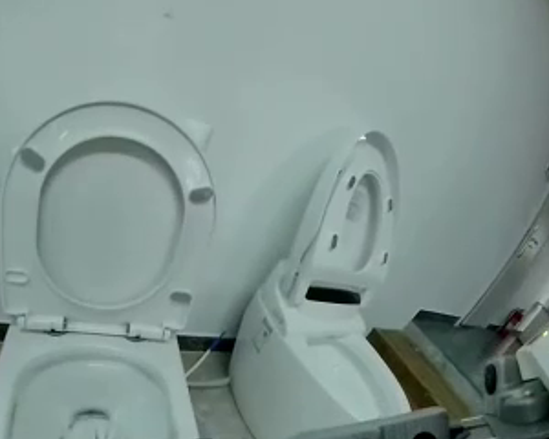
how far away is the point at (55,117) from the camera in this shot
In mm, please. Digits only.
326

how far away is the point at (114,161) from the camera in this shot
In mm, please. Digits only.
391

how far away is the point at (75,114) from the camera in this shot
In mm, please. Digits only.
340

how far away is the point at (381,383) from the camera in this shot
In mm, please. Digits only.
788

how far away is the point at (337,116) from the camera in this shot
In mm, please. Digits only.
896

